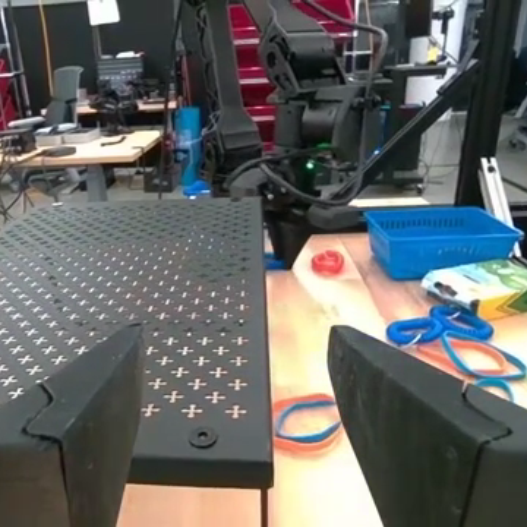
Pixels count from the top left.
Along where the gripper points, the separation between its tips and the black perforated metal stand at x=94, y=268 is 181 millimetres.
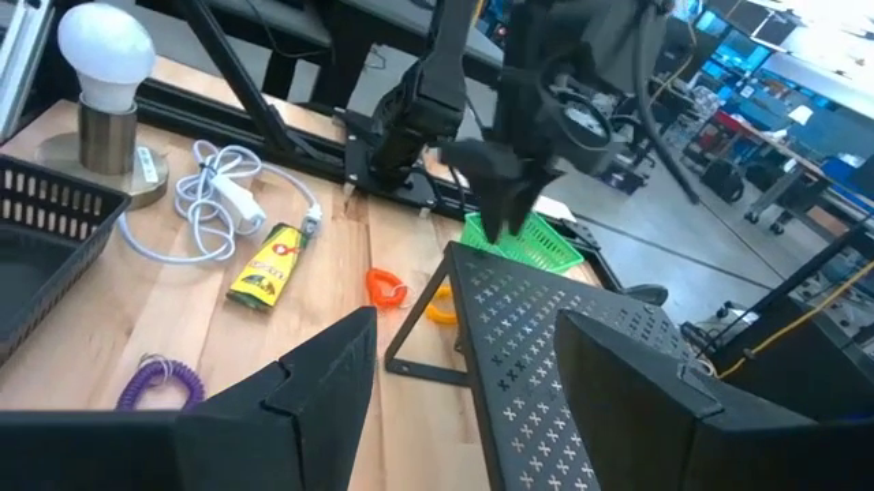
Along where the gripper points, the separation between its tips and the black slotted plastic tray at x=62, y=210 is 219 millimetres.
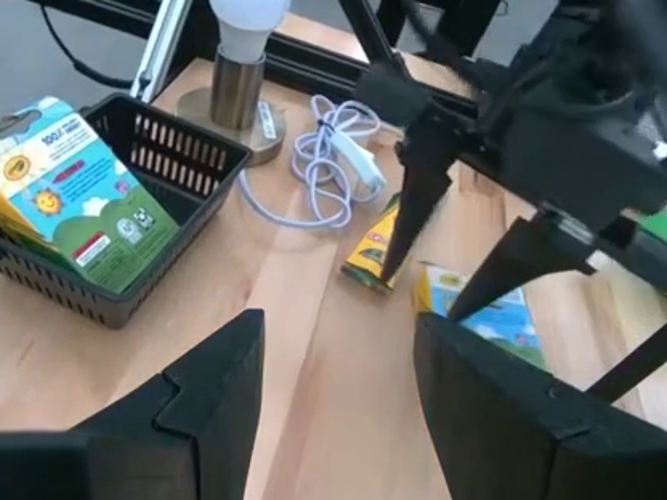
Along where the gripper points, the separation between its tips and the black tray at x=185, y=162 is 279 millimetres.
